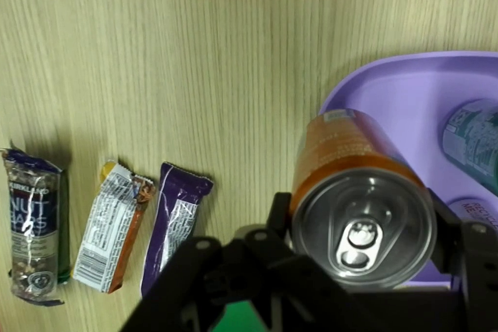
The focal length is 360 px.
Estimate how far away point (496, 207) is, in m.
0.30
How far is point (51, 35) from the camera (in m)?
0.28
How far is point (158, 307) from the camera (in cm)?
9.0
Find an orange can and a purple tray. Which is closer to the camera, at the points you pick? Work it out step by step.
Orange can: pixel (364, 225), depth ~ 13.9 cm
Purple tray: pixel (407, 88), depth ~ 27.6 cm
Depths: 13.9 < 27.6
Answer: orange can
